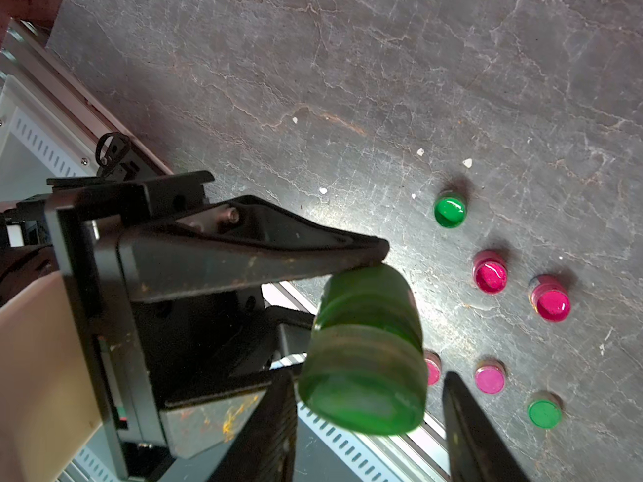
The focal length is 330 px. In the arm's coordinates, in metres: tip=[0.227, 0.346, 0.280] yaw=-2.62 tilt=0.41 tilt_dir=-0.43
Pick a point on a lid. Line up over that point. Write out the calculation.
Lid: at (364, 377)
Where the gripper would land: (373, 394)
Offset right in the picture ≈ 0.001 m
Offset up in the picture ≈ 0.013 m
Picture right, in the arm's axes = (cos(yaw), sin(yaw)) = (cos(-2.62), sin(-2.62)) = (-0.867, -0.498)
Picture up, in the arm's axes = (-sin(yaw), cos(yaw)) = (0.498, -0.867)
Move = offset right × picture right + offset up × picture up = 0.001 × (-0.867, -0.498) + 0.013 × (0.498, -0.867) = (0.006, -0.012) m
New position = tip + move = (0.227, 0.346) + (0.006, -0.012) = (0.233, 0.334) m
Distance to move = √(0.006² + (-0.012)²) = 0.013 m
Lined up to begin with (within 0.02 m)? 0.013 < 0.02, so yes
